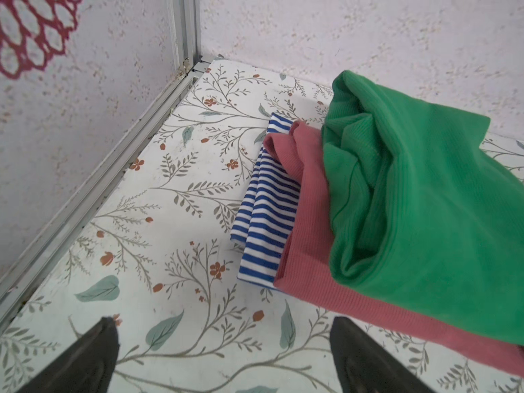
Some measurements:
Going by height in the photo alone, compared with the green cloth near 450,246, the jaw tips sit lower.
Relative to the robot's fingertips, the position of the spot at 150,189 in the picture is higher.
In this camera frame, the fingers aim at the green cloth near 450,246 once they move up.
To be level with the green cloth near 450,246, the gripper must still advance 24 mm.
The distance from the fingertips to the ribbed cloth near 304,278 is 71 mm.
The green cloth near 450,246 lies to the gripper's right.
